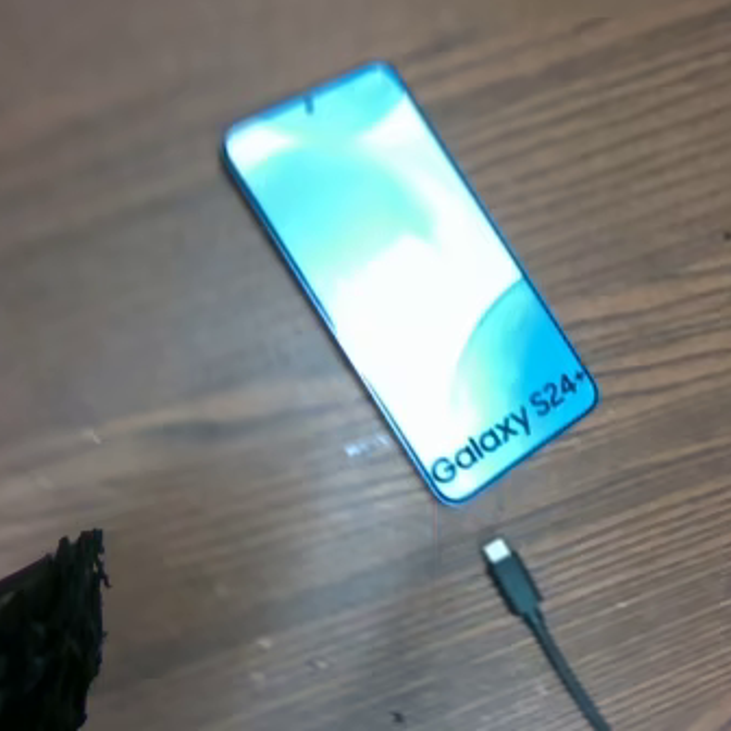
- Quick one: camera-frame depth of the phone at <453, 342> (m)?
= 0.260
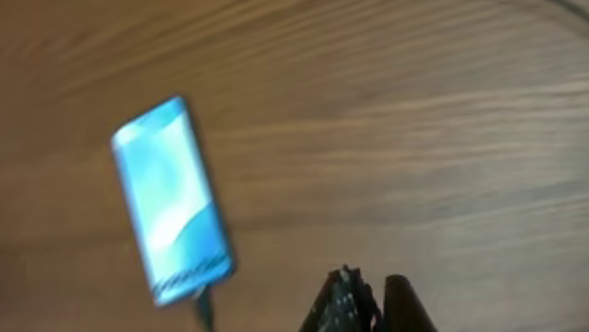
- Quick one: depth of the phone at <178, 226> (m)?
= 0.466
